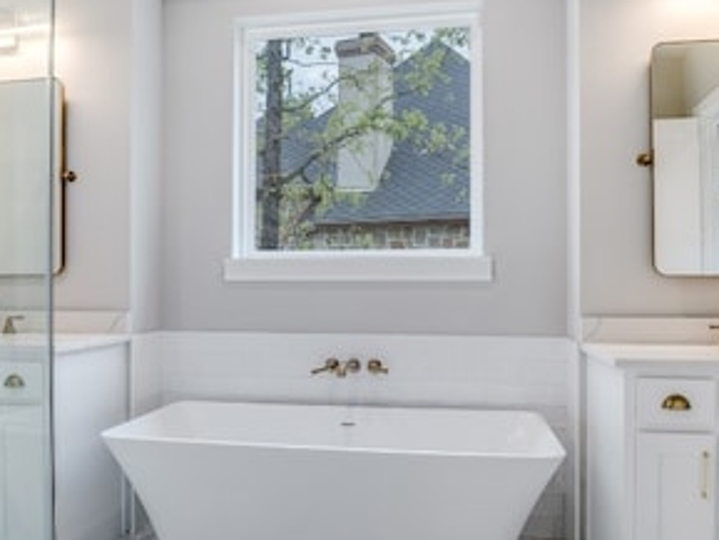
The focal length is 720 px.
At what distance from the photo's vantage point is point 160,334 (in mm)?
3382

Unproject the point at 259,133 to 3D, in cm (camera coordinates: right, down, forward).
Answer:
(-49, -66, 354)

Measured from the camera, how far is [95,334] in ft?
10.3

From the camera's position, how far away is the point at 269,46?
3539mm

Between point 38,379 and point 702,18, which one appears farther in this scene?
point 702,18

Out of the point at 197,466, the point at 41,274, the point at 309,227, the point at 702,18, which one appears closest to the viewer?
the point at 41,274

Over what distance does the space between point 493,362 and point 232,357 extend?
3.92 ft

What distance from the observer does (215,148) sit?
135 inches

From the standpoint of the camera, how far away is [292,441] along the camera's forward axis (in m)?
3.05

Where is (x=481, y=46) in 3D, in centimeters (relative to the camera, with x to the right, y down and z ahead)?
(54, -99, 328)

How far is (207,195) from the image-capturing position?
3.41 metres

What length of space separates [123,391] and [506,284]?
1.76 meters

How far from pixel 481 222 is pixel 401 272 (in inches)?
16.6

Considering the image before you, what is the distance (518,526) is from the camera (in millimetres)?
2372

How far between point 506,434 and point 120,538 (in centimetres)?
174

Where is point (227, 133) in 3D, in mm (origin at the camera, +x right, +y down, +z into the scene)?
(-628, -641, 3414)

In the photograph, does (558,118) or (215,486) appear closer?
(215,486)

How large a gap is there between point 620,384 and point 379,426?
107 cm

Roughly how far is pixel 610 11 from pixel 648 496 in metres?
1.85

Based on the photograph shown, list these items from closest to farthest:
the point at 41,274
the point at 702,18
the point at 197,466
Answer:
the point at 41,274
the point at 197,466
the point at 702,18

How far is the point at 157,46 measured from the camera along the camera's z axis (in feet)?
11.3

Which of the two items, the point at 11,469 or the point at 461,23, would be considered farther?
the point at 461,23

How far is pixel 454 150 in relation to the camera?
3.39m
